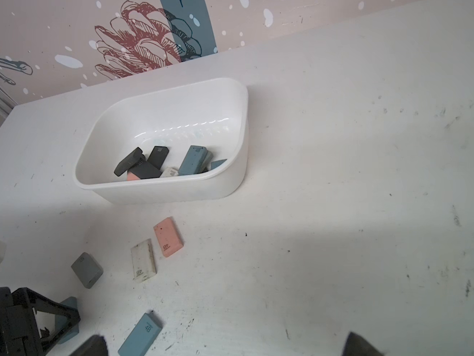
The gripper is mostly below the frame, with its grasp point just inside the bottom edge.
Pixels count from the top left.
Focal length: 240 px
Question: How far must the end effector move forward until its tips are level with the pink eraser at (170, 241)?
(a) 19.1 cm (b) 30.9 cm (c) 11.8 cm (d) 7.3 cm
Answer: (a) 19.1 cm

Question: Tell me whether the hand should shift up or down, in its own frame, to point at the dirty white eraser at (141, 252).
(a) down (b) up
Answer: (a) down

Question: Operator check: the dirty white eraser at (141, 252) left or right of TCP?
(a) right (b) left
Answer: (b) left

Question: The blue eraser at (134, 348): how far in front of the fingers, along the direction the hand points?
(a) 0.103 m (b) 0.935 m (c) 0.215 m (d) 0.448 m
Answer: (a) 0.103 m

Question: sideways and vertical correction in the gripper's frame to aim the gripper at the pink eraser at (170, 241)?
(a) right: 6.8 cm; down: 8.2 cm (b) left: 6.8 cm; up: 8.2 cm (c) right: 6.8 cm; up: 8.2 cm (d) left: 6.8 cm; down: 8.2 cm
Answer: (d) left: 6.8 cm; down: 8.2 cm

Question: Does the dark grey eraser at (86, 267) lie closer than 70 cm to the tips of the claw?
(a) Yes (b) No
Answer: (a) Yes

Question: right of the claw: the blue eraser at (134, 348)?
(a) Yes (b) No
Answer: (b) No

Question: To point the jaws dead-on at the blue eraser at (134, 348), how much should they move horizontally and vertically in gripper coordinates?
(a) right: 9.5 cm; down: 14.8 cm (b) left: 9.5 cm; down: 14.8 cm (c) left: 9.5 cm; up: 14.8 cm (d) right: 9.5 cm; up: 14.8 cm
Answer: (b) left: 9.5 cm; down: 14.8 cm

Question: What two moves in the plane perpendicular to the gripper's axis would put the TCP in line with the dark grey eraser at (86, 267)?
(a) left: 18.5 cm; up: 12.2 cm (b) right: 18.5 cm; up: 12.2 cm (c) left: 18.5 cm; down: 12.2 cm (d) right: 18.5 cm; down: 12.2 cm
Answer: (c) left: 18.5 cm; down: 12.2 cm

